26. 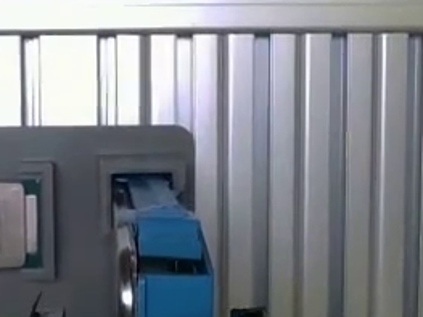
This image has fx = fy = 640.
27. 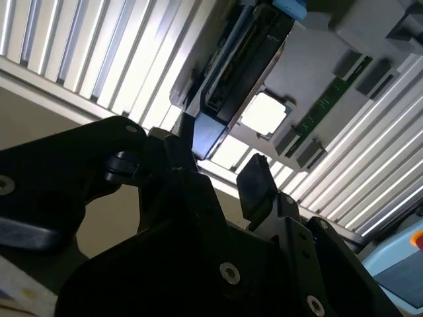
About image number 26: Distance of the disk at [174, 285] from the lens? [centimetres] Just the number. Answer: 17.6
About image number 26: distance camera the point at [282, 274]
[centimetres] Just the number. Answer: 34.4
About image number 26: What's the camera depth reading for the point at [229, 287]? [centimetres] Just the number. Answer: 33.9
